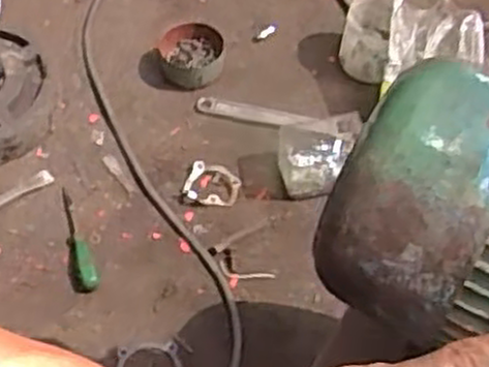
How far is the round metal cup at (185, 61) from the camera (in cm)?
130.5
